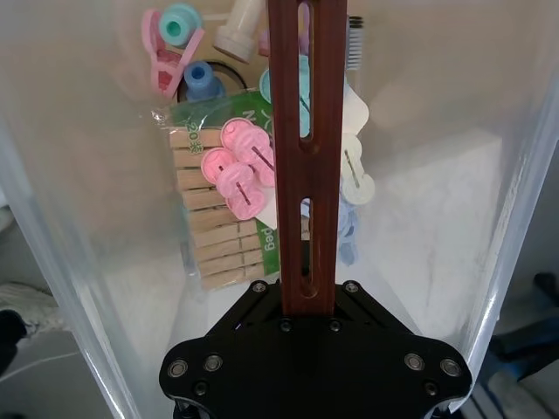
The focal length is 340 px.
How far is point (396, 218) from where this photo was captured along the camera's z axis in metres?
0.401

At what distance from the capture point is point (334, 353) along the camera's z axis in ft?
0.370

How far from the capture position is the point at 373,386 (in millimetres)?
102

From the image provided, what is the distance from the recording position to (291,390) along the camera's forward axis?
101 mm

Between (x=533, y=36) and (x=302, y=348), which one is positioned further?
(x=533, y=36)

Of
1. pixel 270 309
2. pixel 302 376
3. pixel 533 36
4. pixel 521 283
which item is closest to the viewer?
pixel 302 376

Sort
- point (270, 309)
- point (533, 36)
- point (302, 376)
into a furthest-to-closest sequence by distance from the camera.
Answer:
point (533, 36)
point (270, 309)
point (302, 376)

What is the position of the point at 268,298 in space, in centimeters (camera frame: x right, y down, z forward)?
(-0.4, 3.7, 14.2)

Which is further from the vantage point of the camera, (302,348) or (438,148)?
(438,148)

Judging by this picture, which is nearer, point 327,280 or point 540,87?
point 327,280

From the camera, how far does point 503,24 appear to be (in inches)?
13.24

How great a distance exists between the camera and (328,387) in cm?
10.2

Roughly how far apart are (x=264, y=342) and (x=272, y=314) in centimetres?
2.1

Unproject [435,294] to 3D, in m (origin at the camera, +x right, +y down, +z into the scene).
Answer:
(0.212, 0.114, 0.458)

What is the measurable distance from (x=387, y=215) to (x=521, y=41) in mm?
222

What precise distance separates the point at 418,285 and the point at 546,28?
0.313 metres

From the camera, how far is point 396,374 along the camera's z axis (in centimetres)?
10.5

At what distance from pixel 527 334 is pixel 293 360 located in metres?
1.619

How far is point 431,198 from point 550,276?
1267mm

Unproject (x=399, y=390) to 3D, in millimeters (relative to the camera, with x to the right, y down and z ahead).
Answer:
(36, 54, 101)

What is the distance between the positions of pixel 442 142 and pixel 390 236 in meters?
0.120

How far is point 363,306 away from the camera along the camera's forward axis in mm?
138

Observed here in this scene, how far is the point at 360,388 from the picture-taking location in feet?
0.333
